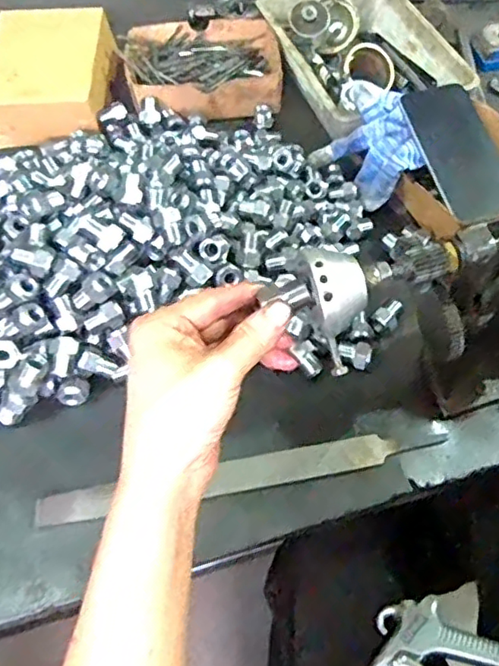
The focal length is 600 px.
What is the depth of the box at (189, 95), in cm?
70.3
